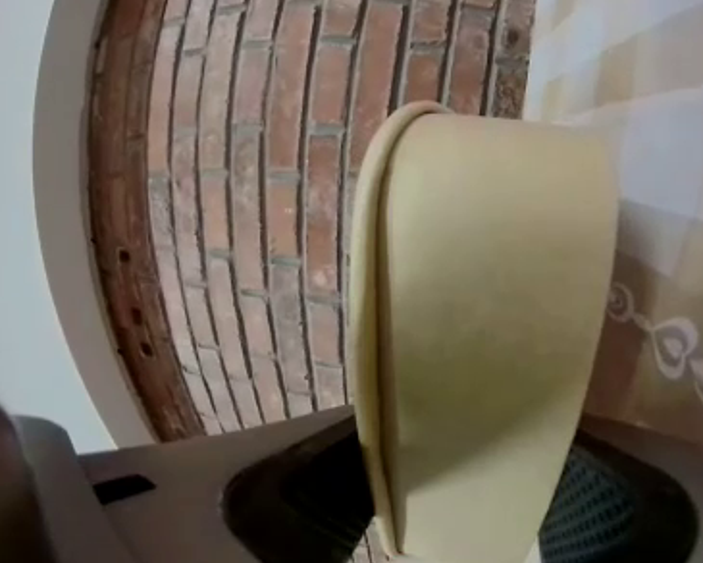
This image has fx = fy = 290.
Taking pixel x=438, y=517 as the closer one, how much farther is pixel x=513, y=99? I need it in m.

0.229 metres

Camera-to-pixel x=673, y=461 range? I need it in m.

0.030 metres

Compare the depth of pixel x=357, y=99 and the container at x=472, y=349; which is closer to the camera?

the container at x=472, y=349

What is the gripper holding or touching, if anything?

It is holding a pale yellow, cup-like object with a rolled rim.

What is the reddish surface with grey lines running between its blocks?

A brick surface

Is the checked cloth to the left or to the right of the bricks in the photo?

Right

